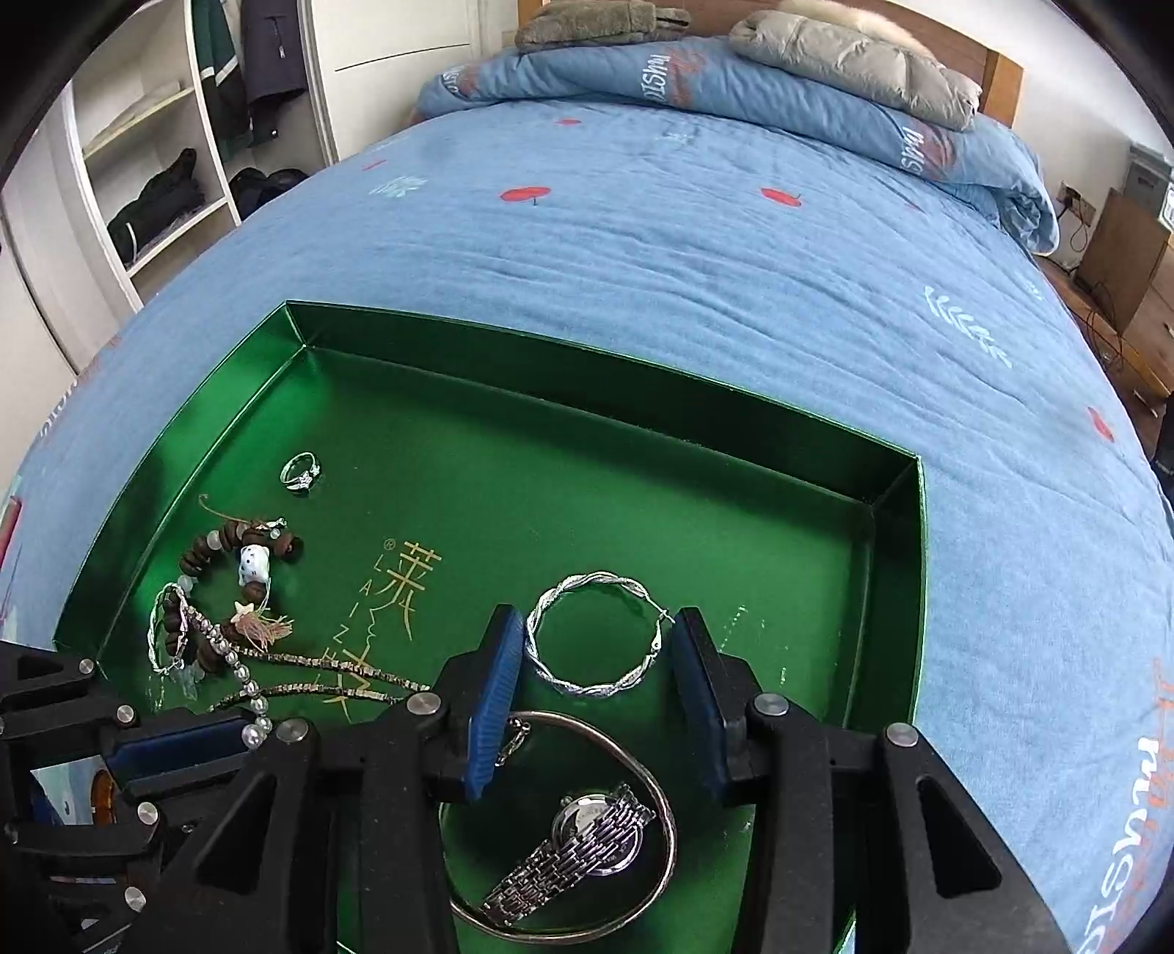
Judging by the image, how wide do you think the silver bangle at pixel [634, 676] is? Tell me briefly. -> Looks like 3.8 cm.
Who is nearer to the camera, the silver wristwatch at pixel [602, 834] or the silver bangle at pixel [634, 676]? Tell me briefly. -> the silver wristwatch
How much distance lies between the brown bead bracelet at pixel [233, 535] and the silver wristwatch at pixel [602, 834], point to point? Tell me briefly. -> Just about 16.4 cm.
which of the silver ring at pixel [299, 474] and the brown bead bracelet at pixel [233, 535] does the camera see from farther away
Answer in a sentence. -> The silver ring is the farther one.
